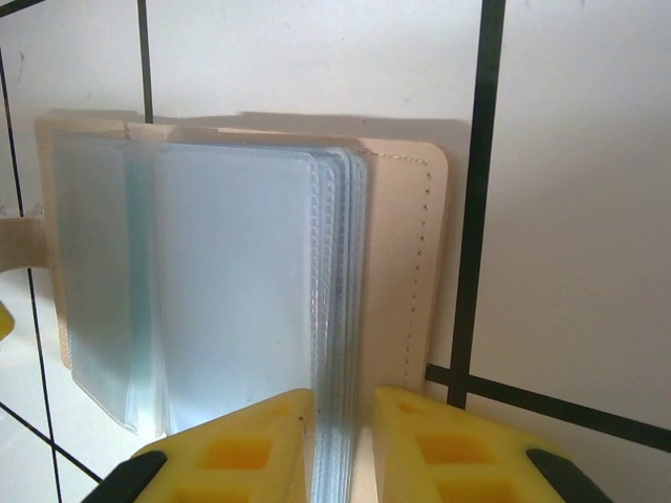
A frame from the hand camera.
How far back is the spot at (169, 204) relative to the spot at (225, 444), as seen by the camera? No need to be exact. The spot at (169, 204) sits 4 cm further back.
The spot at (510, 43) or the spot at (116, 419): which one is nearer the camera? The spot at (510, 43) sits closer.
Depth estimate for the spot at (597, 402), please. No need to be exact. About 7 cm.
How far would I have to move to get from the spot at (375, 240) to the spot at (510, 43) in a straight line? No need to be exact. 4 cm or so.
what depth is the spot at (554, 434) at
No need to be exact. Roughly 8 cm from the viewpoint.
Please tell me the depth of the spot at (375, 240) as seen from the camera. No need to be exact. Around 8 cm.
How far is the spot at (597, 402) located from the spot at (225, 444)? No need to be exact. About 6 cm.
